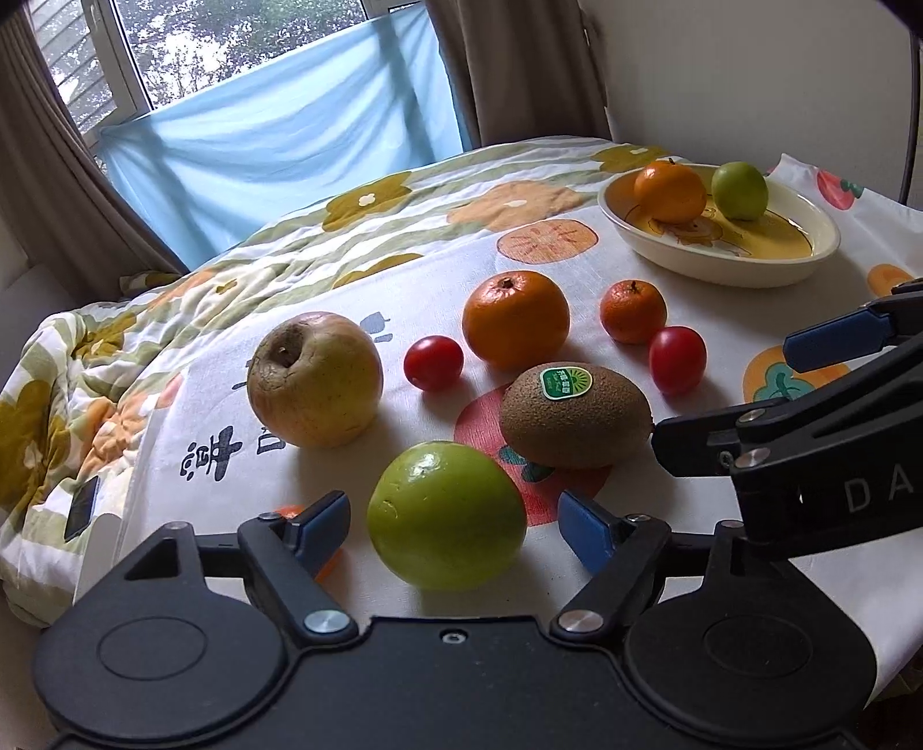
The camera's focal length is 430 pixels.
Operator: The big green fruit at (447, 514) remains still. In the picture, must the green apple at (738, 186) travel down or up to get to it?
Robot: down
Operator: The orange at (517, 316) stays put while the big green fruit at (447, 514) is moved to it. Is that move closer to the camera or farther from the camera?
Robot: farther
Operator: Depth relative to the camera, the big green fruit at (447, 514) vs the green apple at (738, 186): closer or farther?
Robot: closer
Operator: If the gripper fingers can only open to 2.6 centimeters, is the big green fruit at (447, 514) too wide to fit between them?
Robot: yes
